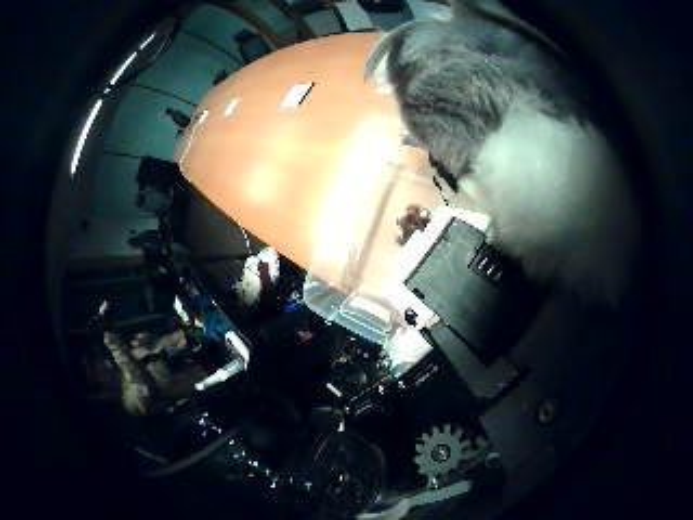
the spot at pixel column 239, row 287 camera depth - 50.8 in
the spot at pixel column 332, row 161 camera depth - 20.6 in
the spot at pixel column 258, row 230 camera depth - 26.2 in
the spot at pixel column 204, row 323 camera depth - 26.4 in
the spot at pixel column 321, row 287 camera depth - 15.5 in
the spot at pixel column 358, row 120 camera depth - 19.0 in
